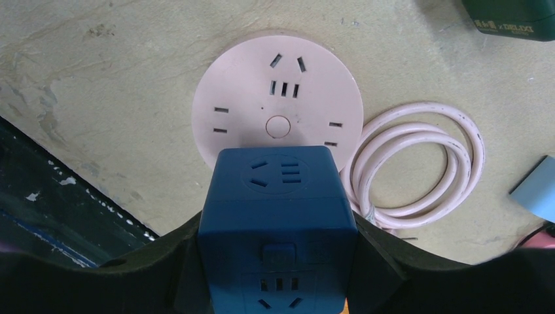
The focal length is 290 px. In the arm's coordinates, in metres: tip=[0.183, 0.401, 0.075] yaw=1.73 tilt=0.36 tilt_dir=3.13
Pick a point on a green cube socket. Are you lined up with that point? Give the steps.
Green cube socket: pixel (519, 19)
Spot straight below the gripper: (279, 211)
Error right in the image: about 0.113 m
Error up in the image: about 0.090 m
Image right, in the arm's axes = (cos(yaw), sin(yaw)) = (cos(1.73), sin(1.73)) = (-0.159, 0.987)
Image up, in the arm's axes = (-sin(yaw), cos(yaw)) = (-0.987, -0.159)
Move = error right * image right + error up * image up = 0.113 * (-0.159, 0.987) + 0.090 * (-0.987, -0.159) = (-0.107, 0.097) m
Goal = tip + move = (0.183, 0.401) + (-0.107, 0.097) = (0.076, 0.498) m
Length of the move = sqrt((-0.107)^2 + 0.097^2) = 0.144 m
Lined up (within 0.02 m)? 0.144 >= 0.02, so no
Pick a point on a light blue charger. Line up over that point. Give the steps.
Light blue charger: pixel (533, 194)
Spot straight below the gripper: (279, 211)
Error right in the image: about 0.199 m
Error up in the image: about -0.030 m (measured parallel to the ground, though from here the point appears above the landing spot)
Image right, in the arm's axes = (cos(yaw), sin(yaw)) = (cos(1.73), sin(1.73)) = (-0.159, 0.987)
Image up, in the arm's axes = (-sin(yaw), cos(yaw)) = (-0.987, -0.159)
Move = error right * image right + error up * image up = 0.199 * (-0.159, 0.987) + (-0.030) * (-0.987, -0.159) = (-0.002, 0.201) m
Goal = tip + move = (0.183, 0.401) + (-0.002, 0.201) = (0.181, 0.602) m
Length of the move = sqrt((-0.002)^2 + 0.201^2) = 0.201 m
Lined up to begin with (within 0.02 m)? 0.201 >= 0.02, so no
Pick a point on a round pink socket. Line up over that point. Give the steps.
Round pink socket: pixel (278, 98)
Spot straight below the gripper: (279, 211)
Error right in the image: about 0.002 m
Error up in the image: about 0.050 m
Image right, in the arm's axes = (cos(yaw), sin(yaw)) = (cos(1.73), sin(1.73)) = (-0.159, 0.987)
Image up, in the arm's axes = (-sin(yaw), cos(yaw)) = (-0.987, -0.159)
Move = error right * image right + error up * image up = 0.002 * (-0.159, 0.987) + 0.050 * (-0.987, -0.159) = (-0.050, -0.006) m
Goal = tip + move = (0.183, 0.401) + (-0.050, -0.006) = (0.133, 0.395) m
Length of the move = sqrt((-0.050)^2 + (-0.006)^2) = 0.050 m
Lined up to begin with (within 0.02 m)? 0.050 >= 0.02, so no
